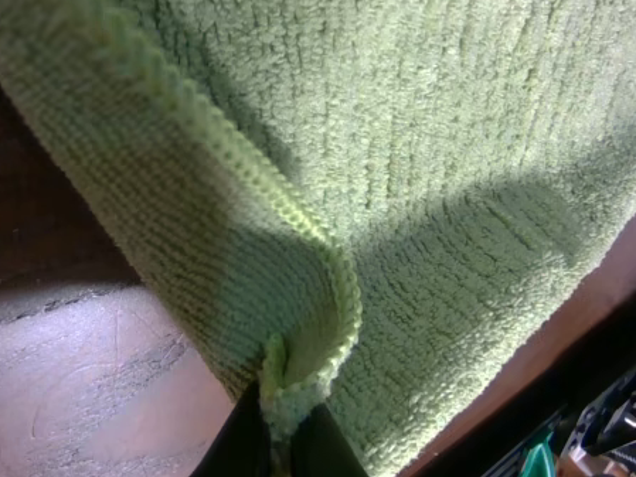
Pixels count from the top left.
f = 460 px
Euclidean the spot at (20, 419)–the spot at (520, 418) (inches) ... 12
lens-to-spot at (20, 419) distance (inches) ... 4
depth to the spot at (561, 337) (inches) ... 12
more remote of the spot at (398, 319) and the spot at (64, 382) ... spot at (398, 319)
